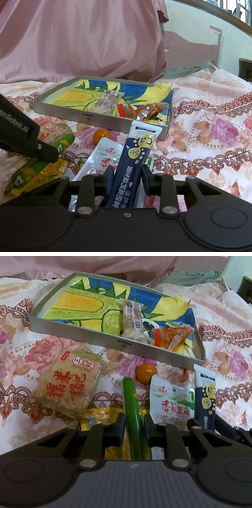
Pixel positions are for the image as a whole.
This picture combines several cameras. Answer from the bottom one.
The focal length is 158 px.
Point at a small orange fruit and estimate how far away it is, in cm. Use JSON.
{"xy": [147, 370], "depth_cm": 25.4}
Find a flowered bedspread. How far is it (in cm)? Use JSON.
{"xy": [250, 363], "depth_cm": 36.2}
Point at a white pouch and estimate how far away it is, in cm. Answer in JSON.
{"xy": [172, 402], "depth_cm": 24.8}
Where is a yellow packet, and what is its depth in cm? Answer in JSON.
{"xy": [101, 414], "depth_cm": 20.1}
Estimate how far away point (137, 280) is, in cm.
54.4
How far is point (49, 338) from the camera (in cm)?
24.9
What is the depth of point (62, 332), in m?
0.249
